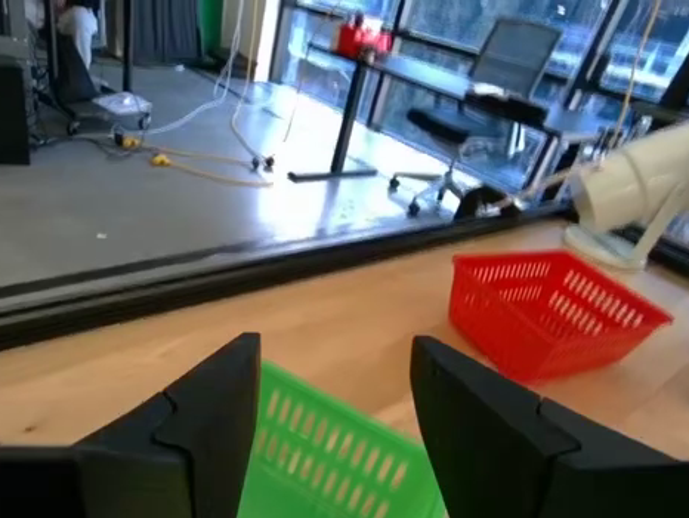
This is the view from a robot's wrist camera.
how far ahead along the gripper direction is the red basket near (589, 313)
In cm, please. 31
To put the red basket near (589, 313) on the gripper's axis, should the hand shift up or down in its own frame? down
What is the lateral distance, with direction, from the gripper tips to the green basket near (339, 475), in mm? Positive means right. 14
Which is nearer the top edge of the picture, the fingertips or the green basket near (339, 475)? The fingertips
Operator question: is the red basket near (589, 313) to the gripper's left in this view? No
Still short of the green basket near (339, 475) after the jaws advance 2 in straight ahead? Yes
